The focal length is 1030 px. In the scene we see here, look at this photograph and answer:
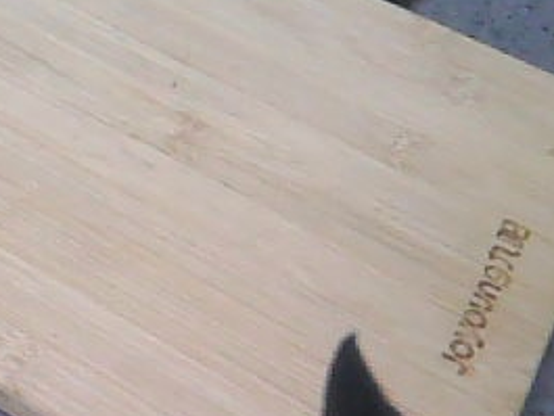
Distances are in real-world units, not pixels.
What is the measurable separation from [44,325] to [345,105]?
151 mm

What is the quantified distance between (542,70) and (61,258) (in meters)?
0.239

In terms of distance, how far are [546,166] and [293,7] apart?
0.117 m

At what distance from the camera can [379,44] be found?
0.430 m

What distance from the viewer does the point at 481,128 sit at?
1.356 ft

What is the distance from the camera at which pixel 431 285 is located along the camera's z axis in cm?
36.2

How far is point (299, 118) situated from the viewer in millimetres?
396

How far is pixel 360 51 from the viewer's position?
0.425m

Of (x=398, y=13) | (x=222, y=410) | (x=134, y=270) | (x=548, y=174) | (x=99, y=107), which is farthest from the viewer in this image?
(x=398, y=13)

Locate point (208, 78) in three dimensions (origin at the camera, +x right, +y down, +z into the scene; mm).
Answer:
(-26, -50, 398)

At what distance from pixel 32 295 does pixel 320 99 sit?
14.3 cm

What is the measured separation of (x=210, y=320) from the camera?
0.334 meters

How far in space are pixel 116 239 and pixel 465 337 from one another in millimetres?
119

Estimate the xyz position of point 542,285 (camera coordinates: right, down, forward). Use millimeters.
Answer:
(89, 26, 373)

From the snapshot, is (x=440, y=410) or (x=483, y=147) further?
(x=483, y=147)

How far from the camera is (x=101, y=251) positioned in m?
0.339

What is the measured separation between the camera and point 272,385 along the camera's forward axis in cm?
32.5

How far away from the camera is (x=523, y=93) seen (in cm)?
43.0

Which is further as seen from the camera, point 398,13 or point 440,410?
point 398,13

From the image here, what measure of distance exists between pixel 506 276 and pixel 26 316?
0.543ft

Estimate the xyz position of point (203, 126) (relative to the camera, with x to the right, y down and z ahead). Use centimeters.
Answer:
(-2.7, -3.0, 38.3)

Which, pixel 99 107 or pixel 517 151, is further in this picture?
pixel 517 151

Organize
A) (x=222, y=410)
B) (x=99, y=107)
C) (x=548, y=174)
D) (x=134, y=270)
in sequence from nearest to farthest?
(x=222, y=410)
(x=134, y=270)
(x=99, y=107)
(x=548, y=174)
